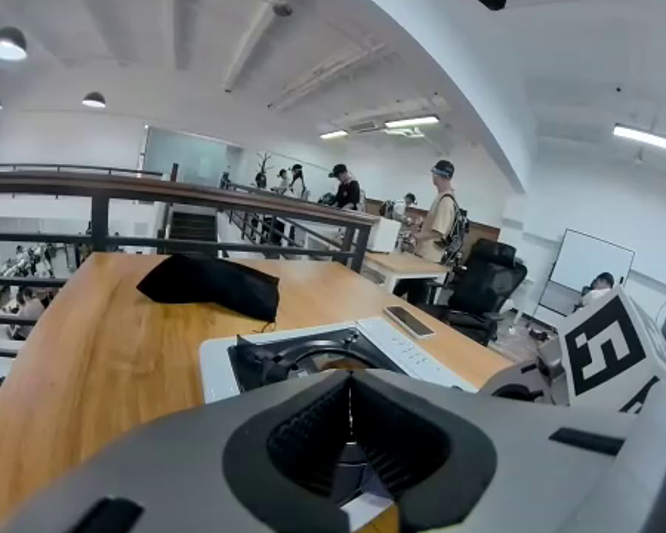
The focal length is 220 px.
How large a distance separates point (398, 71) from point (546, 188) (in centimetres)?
310.0

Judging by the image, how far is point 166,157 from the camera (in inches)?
167.08

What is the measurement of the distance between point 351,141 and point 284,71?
8.354 ft

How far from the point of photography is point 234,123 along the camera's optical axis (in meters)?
4.569

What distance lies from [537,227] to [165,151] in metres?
7.696

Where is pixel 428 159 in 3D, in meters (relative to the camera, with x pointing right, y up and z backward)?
(2.015, 2.294, -4.221)

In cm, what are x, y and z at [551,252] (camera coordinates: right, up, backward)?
(354.5, 21.5, -271.1)

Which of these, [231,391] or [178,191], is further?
[178,191]

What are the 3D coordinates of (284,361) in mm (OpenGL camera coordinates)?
(-60, -117, -260)

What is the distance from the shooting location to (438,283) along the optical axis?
1740mm

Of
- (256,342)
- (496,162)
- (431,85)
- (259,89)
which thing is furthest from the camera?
(259,89)

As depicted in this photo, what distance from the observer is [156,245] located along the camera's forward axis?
0.746 metres

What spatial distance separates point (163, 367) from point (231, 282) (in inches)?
9.38

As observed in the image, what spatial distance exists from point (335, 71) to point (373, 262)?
139.00 inches

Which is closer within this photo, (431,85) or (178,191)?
(178,191)

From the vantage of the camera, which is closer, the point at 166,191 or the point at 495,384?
the point at 495,384

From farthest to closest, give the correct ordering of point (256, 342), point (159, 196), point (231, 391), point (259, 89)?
point (259, 89) → point (159, 196) → point (256, 342) → point (231, 391)

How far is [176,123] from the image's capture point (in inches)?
154.00

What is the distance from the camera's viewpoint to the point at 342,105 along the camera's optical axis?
4.275m

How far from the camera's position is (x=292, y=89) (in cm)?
389.1

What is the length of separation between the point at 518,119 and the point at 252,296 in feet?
11.569

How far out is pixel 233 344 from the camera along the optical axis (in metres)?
0.271

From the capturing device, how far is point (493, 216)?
3.447m
